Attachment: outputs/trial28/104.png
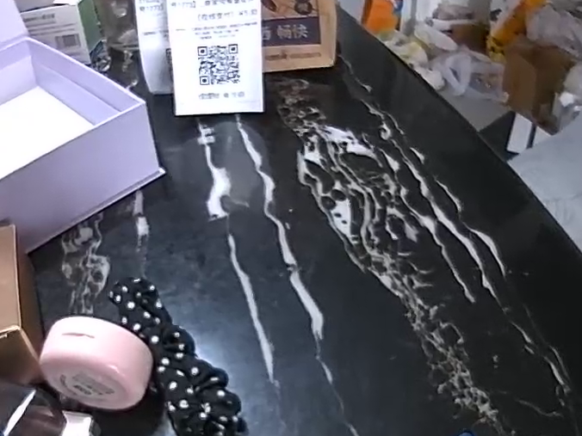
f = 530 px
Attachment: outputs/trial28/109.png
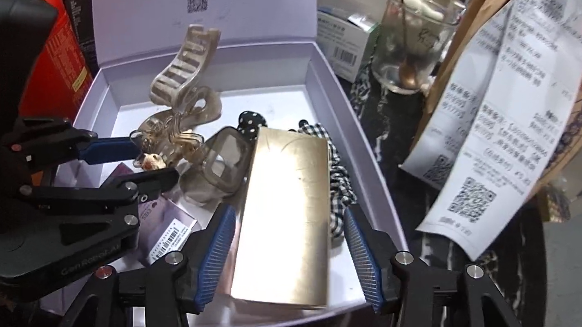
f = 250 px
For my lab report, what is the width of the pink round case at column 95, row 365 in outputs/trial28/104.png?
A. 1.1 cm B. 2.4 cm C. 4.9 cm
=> C.
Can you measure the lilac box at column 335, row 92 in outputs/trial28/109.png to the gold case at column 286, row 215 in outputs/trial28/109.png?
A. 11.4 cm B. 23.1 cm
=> A.
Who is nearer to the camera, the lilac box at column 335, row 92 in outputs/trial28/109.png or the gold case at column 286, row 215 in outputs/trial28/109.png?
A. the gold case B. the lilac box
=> A.
